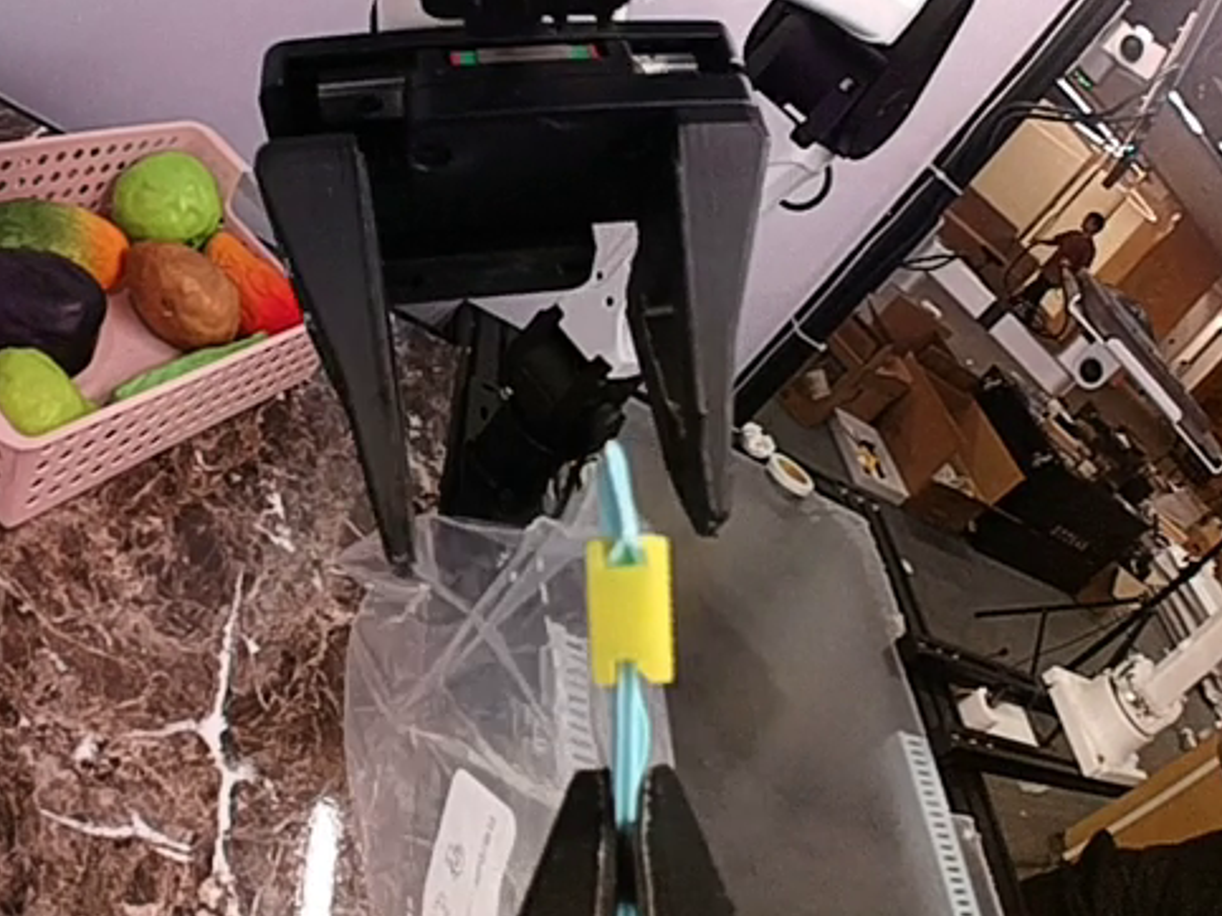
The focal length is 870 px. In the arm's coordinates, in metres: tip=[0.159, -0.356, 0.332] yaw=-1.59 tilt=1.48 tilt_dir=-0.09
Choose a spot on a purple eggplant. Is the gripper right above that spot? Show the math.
Purple eggplant: at (1, 299)
Where the gripper would land: below the image
Offset right in the image ≈ -0.223 m
Offset up in the image ≈ 0.293 m
Image right, in the arm's axes = (cos(yaw), sin(yaw)) = (cos(-1.59), sin(-1.59)) = (-0.019, -1.000)
Image up, in the arm's axes = (-sin(yaw), cos(yaw)) = (1.000, -0.019)
Move = offset right * image right + offset up * image up = -0.223 * (-0.019, -1.000) + 0.293 * (1.000, -0.019) = (0.297, 0.217) m
New position = tip + move = (0.159, -0.356) + (0.297, 0.217) = (0.456, -0.139) m
Length of the move = sqrt(0.297^2 + 0.217^2) = 0.368 m
Lined up (within 0.02 m)? 0.368 >= 0.02, so no
